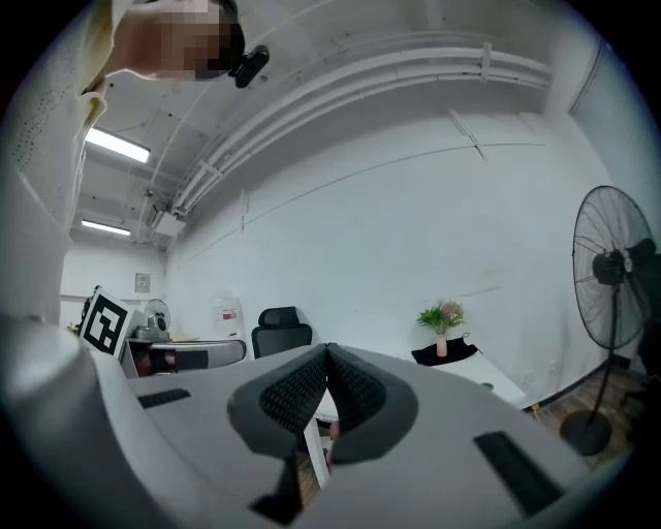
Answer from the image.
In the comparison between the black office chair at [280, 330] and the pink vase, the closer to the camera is the pink vase.
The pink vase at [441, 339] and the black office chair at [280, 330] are 42.9 inches apart.
